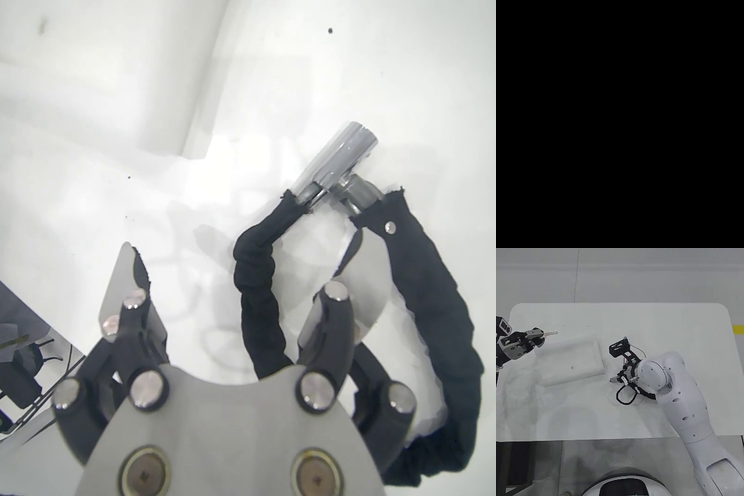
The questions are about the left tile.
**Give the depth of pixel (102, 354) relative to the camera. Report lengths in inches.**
2.9

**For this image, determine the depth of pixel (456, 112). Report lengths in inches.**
4.5

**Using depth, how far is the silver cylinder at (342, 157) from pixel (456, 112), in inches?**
2.6

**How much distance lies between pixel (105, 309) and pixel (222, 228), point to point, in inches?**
3.7

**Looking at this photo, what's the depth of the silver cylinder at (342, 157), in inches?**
4.6

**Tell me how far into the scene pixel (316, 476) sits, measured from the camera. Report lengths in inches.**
1.8

